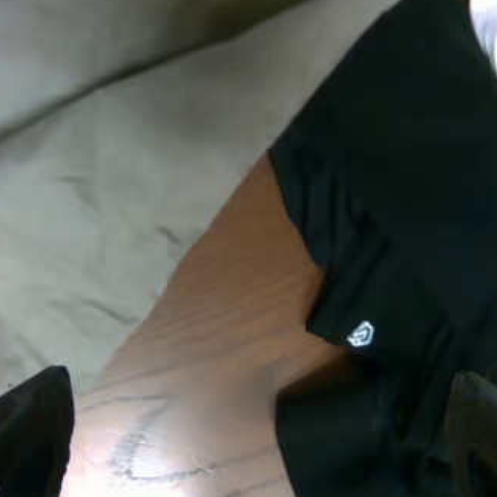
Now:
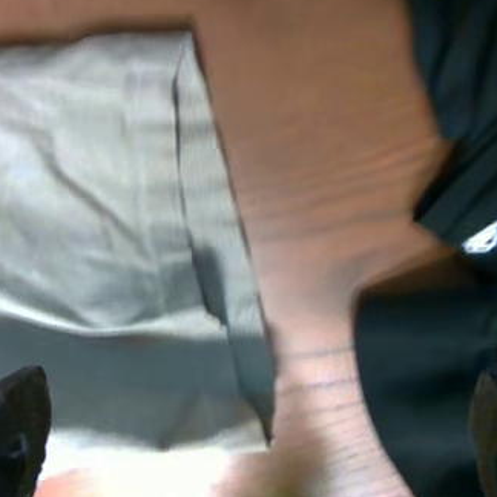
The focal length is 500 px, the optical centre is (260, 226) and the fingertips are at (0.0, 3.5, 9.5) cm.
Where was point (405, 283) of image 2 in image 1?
[311, 382]
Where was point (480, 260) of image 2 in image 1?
[361, 352]
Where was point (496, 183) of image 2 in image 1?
[357, 294]
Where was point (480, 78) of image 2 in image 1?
[333, 222]
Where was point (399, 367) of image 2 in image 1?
[318, 457]
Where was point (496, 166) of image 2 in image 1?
[354, 281]
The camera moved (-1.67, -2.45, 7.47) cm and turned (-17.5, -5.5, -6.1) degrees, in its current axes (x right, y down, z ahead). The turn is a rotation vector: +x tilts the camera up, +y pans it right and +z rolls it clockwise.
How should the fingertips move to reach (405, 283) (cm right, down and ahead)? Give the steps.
Match in image 1: (311, 382)
Lens distortion: small
Corrected for the turn = (311, 382) rotated by (17.5, 5.5, 6.1) degrees = (348, 232)
Parallax in x = 348 - 405 = -57 px
Pixels from centre = 348 - 260 = 88 px
Depth = (focal length · move right - pixels from centre · move ahead) / parallax = (500 · (-1.67) - 88 · 7.47) / (-57) = (-835 - 657.36) / (-57) = -1492.36 / (-57) = 26.2 cm
Right of the camera = (x - centre x) · depth / focal length = (405 - 260) · 26.2 / 500 = 7.6 cm
Down from the camera = (y - centre y) · depth / focal length = (283 - 226) · 26.2 / 500 = 3.0 cm
From the fingertips = (right, down, depth) - fingertips = (7.6, 3.0, 26.2) - (0.0, 3.5, 9.5) = (7.6, -0.5, 16.7) cm
If I closed now, would that point be between the fingertips? no
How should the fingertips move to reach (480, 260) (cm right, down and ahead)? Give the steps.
Match in image 1: (361, 352)
Lens distortion: small
Corrected for the turn = (361, 352) rotated by (17.5, 5.5, 6.1) degrees = (402, 210)
Parallax in x = 402 - 480 = -78 px
Pixels from centre = 402 - 260 = 142 px
Depth = (focal length · move right - pixels from centre · move ahead) / parallax = (500 · (-1.67) - 142 · 7.47) / (-78) = (-835 - 1060.74) / (-78) = -1895.74 / (-78) = 24.3 cm
Right of the camera = (x - centre x) · depth / focal length = (480 - 260) · 24.3 / 500 = 10.7 cm
Down from the camera = (y - centre y) · depth / focal length = (260 - 226) · 24.3 / 500 = 1.7 cm
From the fingertips = (right, down, depth) - fingertips = (10.7, 1.7, 24.3) - (0.0, 3.5, 9.5) = (10.7, -1.8, 14.8) cm
If I closed now, would that point be between the fingertips? no
